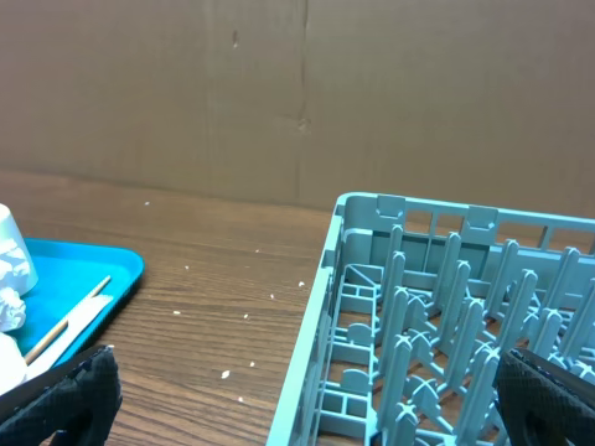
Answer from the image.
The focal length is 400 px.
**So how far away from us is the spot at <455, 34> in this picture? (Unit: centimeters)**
50.4 centimeters

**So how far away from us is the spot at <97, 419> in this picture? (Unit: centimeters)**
8.7 centimeters

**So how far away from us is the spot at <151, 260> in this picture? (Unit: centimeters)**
48.5 centimeters

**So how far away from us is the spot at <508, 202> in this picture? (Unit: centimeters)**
57.5 centimeters

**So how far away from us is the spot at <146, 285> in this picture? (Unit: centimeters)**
43.9 centimeters

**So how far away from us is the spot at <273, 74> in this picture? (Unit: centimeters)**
57.4 centimeters

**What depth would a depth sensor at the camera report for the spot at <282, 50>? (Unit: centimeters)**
55.7 centimeters

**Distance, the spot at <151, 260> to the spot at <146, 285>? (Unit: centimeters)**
5.2 centimeters

